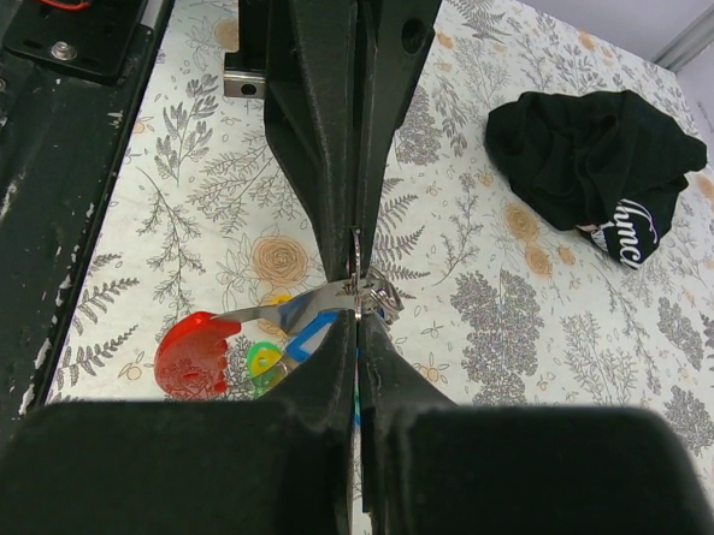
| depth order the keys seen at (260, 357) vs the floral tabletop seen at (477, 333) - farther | The floral tabletop. |
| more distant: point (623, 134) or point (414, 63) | Point (623, 134). |
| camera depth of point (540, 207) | 44 cm. |
